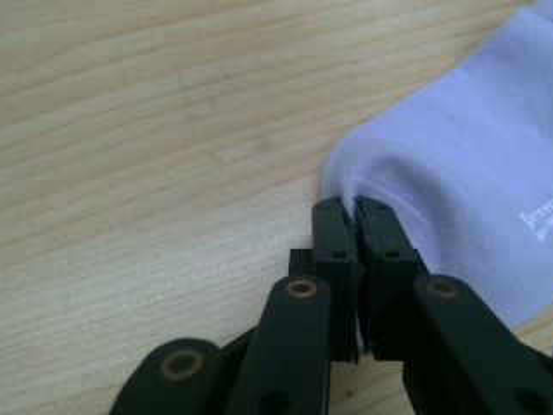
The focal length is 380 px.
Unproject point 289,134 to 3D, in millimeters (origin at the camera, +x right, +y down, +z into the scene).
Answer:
(5, -25, 130)

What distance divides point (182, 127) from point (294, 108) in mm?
39

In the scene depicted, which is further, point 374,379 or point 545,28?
point 545,28

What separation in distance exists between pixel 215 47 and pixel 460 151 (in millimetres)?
95

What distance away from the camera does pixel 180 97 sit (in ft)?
0.443

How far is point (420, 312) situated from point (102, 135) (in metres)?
0.114

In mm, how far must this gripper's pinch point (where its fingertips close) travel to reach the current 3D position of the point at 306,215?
14

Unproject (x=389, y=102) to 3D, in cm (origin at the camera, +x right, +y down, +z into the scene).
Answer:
(4.2, -3.8, 13.4)

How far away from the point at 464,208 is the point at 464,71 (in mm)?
68

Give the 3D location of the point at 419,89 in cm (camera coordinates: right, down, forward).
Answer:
(5.3, -4.4, 13.6)

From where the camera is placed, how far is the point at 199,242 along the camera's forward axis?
119mm

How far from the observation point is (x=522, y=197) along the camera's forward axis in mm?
102

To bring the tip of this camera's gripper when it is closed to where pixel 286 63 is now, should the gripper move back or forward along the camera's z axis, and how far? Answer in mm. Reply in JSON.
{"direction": "forward", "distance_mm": 27}

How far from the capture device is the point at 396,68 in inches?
5.48

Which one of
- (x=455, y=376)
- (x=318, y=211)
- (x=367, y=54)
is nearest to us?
(x=455, y=376)

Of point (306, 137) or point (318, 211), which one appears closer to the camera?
point (318, 211)

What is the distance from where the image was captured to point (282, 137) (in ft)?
0.426

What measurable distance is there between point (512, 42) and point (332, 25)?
0.068m

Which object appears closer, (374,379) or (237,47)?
(374,379)

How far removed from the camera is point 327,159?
127mm

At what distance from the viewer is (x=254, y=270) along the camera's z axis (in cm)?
11.6

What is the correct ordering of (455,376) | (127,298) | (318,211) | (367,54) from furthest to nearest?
(367,54) > (127,298) > (318,211) > (455,376)

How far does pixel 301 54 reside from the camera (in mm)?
141

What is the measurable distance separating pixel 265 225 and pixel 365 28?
0.292 ft

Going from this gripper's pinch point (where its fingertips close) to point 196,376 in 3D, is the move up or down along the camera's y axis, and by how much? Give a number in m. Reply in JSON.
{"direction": "down", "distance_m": 0.017}

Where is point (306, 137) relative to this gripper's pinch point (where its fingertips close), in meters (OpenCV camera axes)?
(-0.009, -0.032, 0.018)

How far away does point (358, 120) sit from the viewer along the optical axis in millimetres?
132
